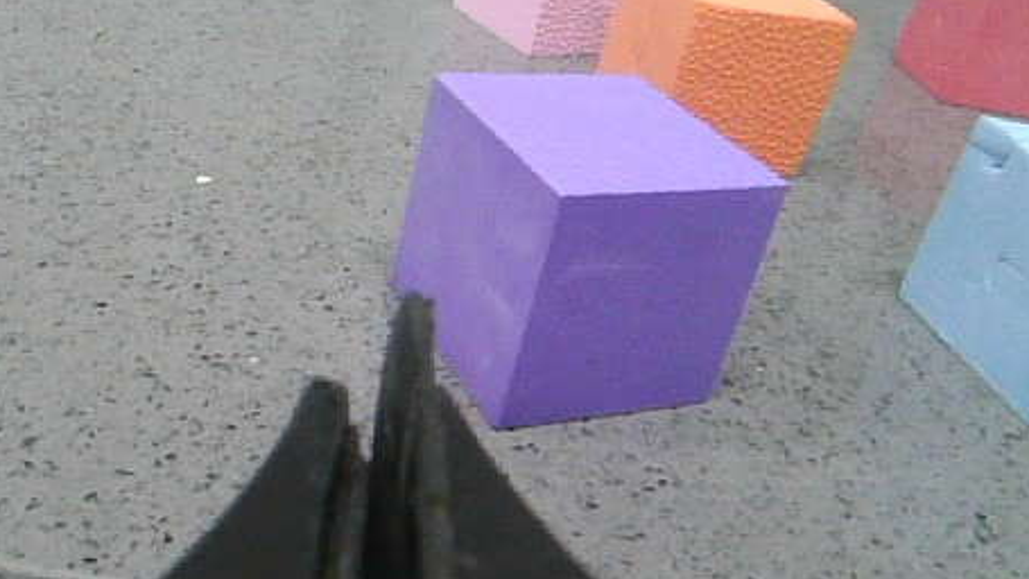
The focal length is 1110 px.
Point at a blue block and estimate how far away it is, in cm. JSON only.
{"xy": [1007, 279], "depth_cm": 29.2}
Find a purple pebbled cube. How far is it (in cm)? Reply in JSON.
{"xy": [584, 234], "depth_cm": 22.1}
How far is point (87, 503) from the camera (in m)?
0.20
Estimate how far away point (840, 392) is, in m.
0.28
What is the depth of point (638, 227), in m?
0.23
